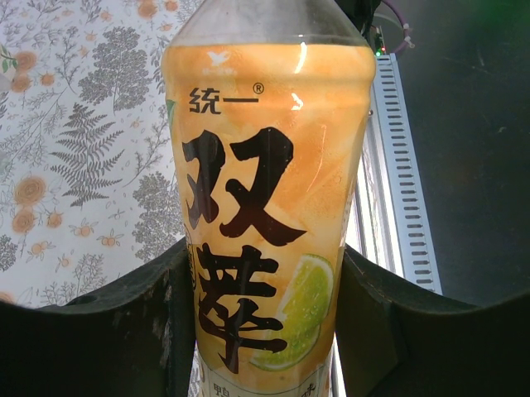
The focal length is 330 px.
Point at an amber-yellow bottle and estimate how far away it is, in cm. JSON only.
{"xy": [265, 165], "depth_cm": 7.8}
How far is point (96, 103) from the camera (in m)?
0.459
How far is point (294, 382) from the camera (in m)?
0.105
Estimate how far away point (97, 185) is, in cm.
41.8
